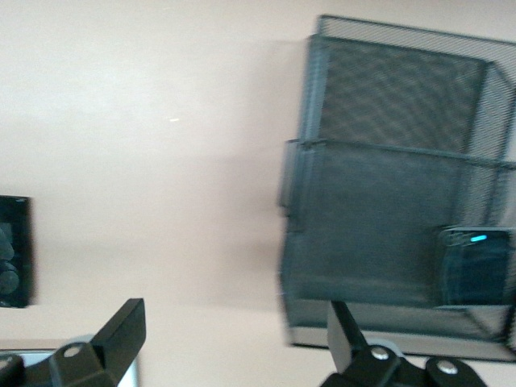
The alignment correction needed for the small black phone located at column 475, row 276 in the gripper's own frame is 228 millimetres to the right and 39 millimetres down.
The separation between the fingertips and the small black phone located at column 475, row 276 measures 270 millimetres.
